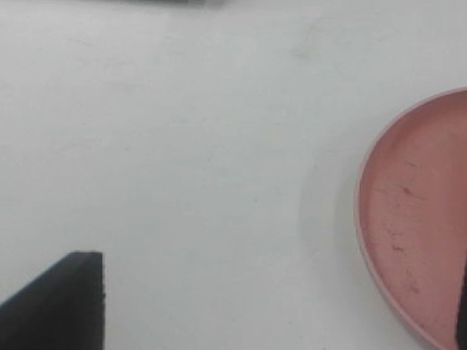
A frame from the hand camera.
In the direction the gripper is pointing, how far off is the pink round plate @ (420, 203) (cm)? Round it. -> 26 cm
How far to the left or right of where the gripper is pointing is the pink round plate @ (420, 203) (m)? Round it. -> 0.09 m right
